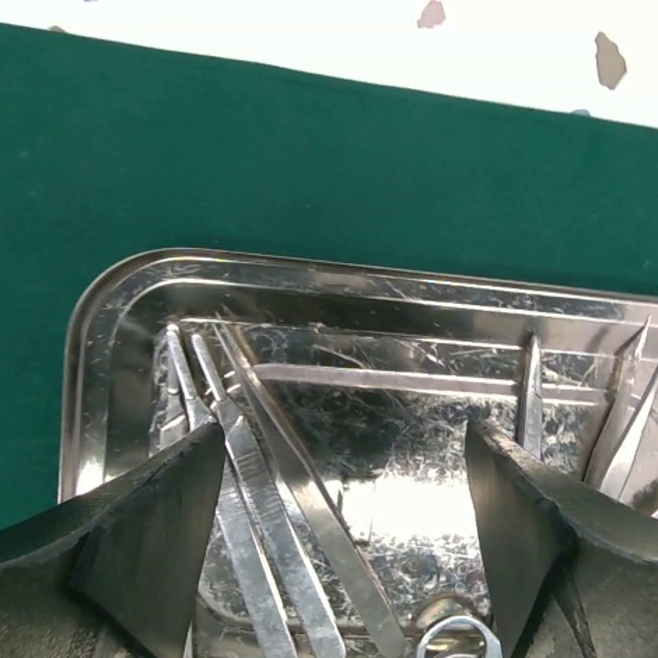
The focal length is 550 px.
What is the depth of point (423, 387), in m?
0.187
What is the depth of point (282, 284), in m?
0.177
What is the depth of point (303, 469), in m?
0.185
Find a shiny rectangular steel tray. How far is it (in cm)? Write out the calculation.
Location: (377, 357)
Opposite edges: (407, 631), (444, 276)
Apparent size = sqrt((444 - 407)^2 + (631 - 276)^2) = 357 px
Real size: about 12.6 cm
Depth = focal length * real size / apparent size = 550 * 12.6 / 357 = 19.4 cm
